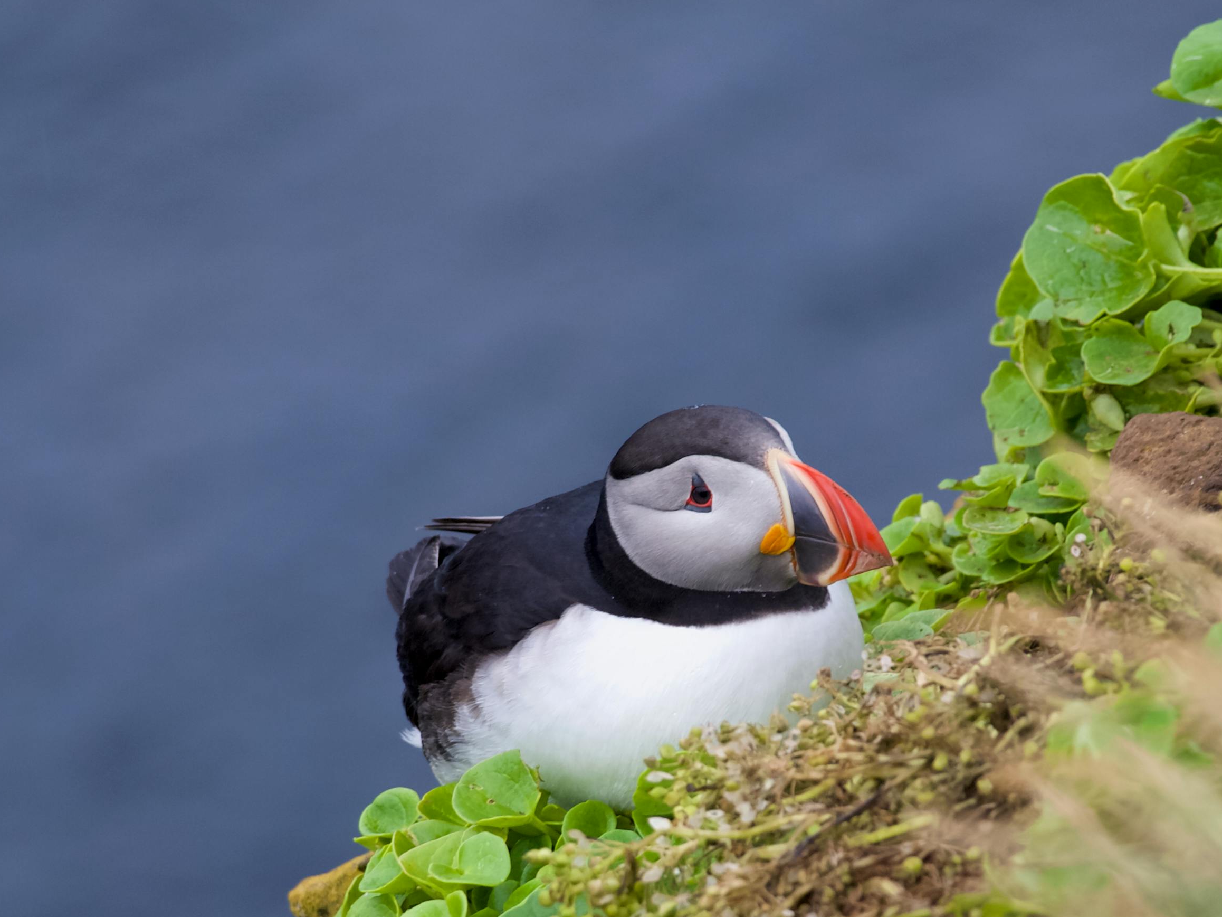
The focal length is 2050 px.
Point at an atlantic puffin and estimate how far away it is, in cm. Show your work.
Location: (632, 604)
Edges: (406, 701), (860, 508)
Size in pixels = √((860 - 406)² + (701 - 508)²) = 493 px
True size ≈ 15.5 cm
Depth = focal length · true size / size in pixels = 2050 · 15.5 / 493 = 64.5 cm
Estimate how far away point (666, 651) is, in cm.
63.8
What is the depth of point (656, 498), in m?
0.638
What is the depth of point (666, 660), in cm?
63.6
